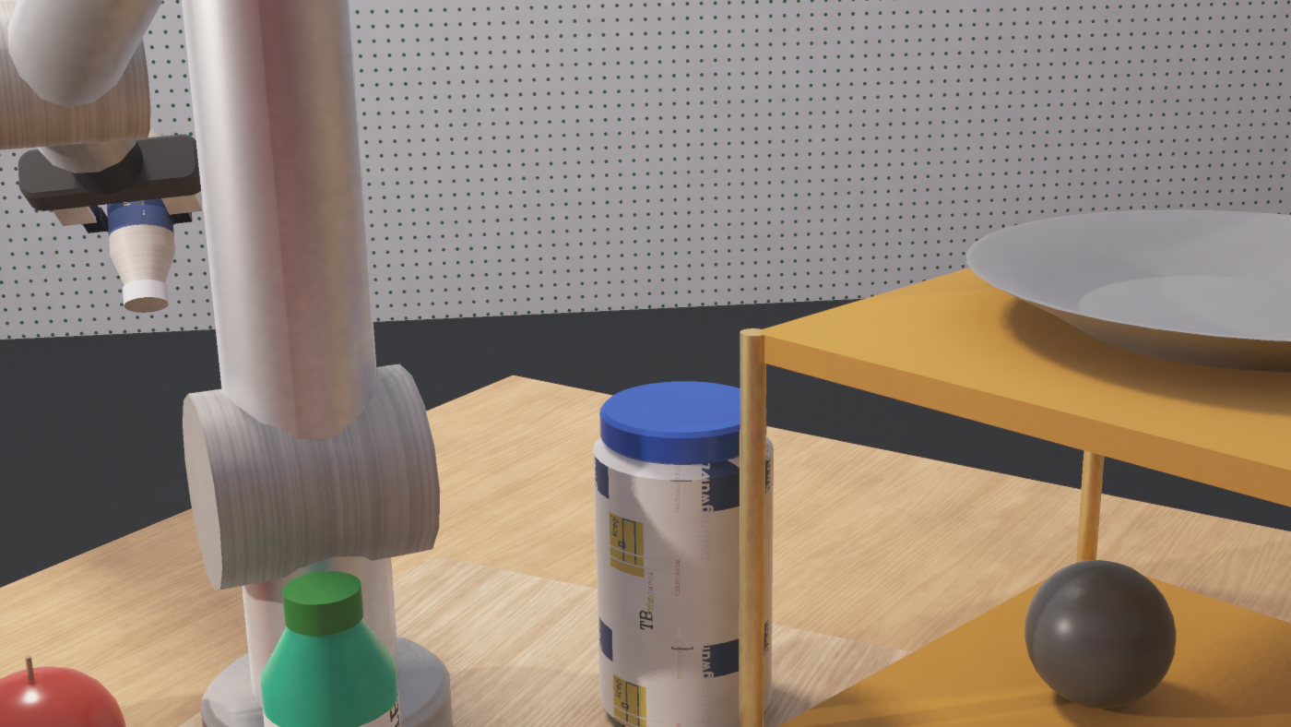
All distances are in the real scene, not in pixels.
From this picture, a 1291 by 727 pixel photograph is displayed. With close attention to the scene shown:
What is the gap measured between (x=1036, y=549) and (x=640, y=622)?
12.58 inches

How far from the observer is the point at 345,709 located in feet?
1.960

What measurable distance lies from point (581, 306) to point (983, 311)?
3.471m

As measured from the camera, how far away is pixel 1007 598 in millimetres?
863

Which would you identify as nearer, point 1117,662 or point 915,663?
point 1117,662

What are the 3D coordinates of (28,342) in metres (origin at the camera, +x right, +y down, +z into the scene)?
(-1.539, -0.052, 3.930)

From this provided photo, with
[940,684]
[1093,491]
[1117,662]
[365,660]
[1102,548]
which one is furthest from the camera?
[1102,548]

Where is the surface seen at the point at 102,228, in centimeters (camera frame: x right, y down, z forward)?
(-38.3, -9.5, 111.2)

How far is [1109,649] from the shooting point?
2.257ft

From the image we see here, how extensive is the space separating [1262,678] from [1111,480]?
7.436 feet

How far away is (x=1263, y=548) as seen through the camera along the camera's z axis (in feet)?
3.019

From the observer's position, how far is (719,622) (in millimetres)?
701

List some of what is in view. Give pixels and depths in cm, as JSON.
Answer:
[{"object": "ball", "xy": [1100, 634], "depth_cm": 68.9}]

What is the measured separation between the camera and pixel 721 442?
26.76 inches

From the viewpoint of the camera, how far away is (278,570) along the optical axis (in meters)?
0.653

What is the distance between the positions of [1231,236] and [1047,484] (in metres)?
0.326

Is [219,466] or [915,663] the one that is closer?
[219,466]

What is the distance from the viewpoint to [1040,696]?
0.734 m
